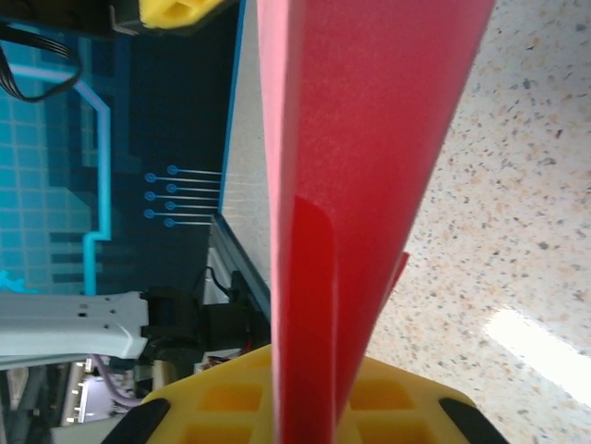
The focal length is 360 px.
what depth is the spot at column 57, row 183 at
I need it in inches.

24.9 inches

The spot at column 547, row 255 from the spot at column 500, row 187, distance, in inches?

1.5 inches

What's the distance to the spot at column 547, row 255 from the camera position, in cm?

15.7 centimeters

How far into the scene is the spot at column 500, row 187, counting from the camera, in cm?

17.7 centimeters

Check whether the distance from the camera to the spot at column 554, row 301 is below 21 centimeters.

Yep

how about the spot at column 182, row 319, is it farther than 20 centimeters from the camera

Yep

